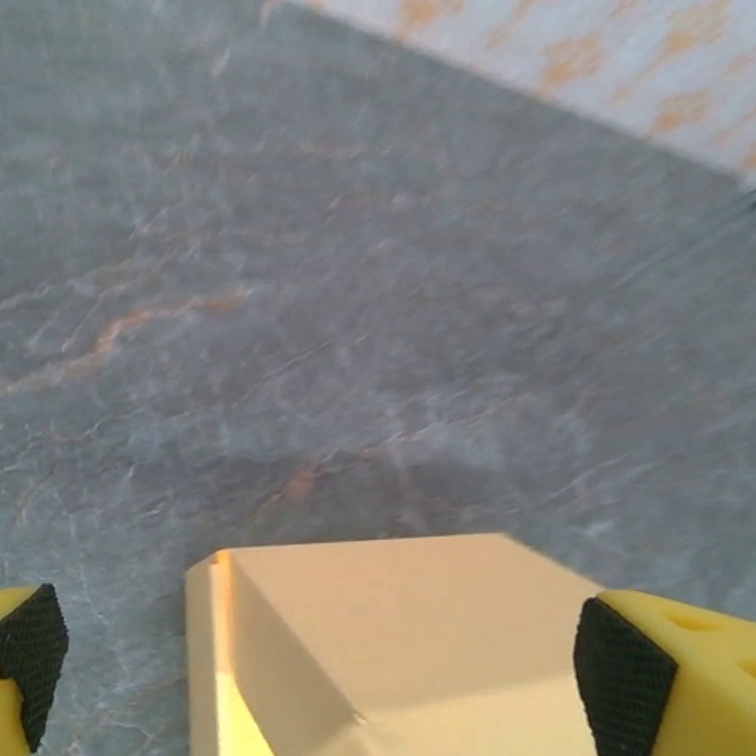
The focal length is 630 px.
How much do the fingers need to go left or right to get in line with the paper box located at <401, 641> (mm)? 25 to the right
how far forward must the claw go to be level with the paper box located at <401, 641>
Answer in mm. 70
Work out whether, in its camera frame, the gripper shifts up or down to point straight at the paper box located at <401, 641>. down
